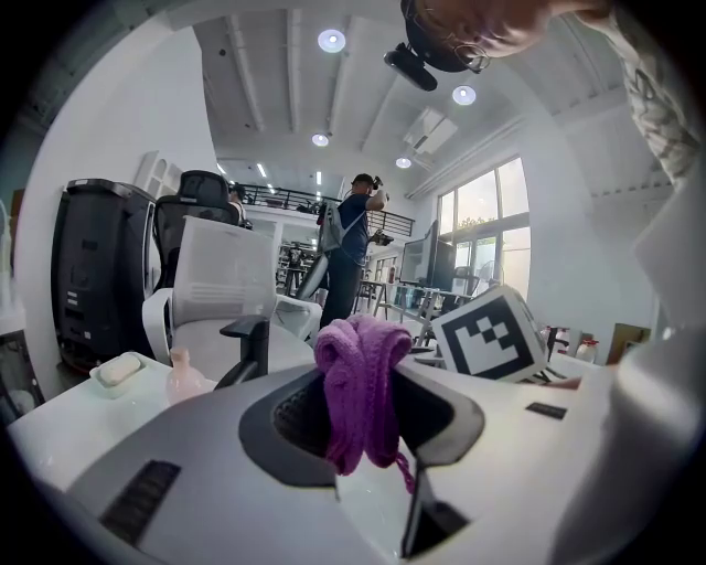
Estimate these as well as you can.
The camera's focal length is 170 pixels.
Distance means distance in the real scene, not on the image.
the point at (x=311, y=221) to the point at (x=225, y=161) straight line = 14.1 feet
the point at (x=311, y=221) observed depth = 17.1 feet
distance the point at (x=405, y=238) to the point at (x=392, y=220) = 2.8 feet
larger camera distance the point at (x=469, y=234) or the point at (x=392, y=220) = The point at (x=392, y=220)
